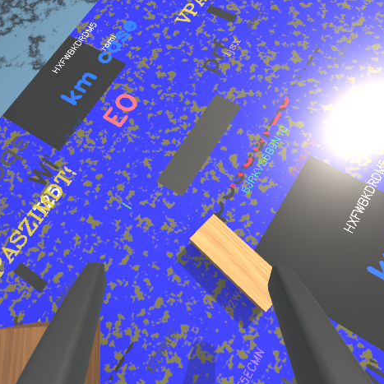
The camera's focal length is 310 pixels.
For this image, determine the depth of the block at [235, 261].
around 0.198 meters
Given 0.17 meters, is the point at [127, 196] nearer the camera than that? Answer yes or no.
no
